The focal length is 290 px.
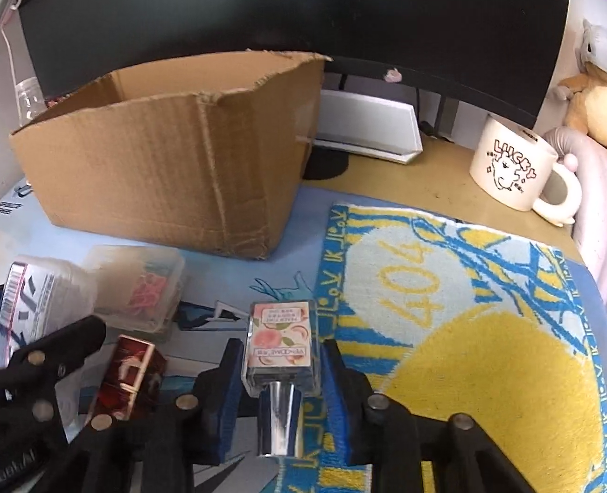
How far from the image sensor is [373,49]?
210 mm

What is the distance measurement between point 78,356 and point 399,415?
4.78 inches

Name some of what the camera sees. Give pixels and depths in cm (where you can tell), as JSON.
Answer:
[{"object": "plush toy", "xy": [600, 100]}, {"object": "small perfume bottle", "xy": [280, 351], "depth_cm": 10.7}, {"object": "monitor", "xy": [282, 20]}, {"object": "small red box", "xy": [131, 377], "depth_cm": 10.0}, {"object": "white mug", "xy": [511, 170], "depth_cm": 24.1}]

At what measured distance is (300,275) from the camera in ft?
0.576

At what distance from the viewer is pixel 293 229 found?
0.205 metres

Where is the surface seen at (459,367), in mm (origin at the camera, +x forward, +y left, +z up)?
(133, -89, -64)

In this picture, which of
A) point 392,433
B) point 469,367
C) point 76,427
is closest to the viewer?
point 392,433

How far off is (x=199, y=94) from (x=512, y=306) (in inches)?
8.83

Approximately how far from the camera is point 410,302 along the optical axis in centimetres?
16.3

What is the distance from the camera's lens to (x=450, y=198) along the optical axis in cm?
25.8

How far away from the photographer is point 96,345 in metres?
0.099

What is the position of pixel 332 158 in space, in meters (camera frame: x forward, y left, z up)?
(0.284, -0.030, 0.090)

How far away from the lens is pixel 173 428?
0.183 ft

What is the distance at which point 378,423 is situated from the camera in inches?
2.53

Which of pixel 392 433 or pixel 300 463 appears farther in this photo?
pixel 300 463

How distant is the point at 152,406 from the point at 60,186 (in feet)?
0.551

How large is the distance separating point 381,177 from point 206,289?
19.5 centimetres

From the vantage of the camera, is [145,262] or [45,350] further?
[145,262]
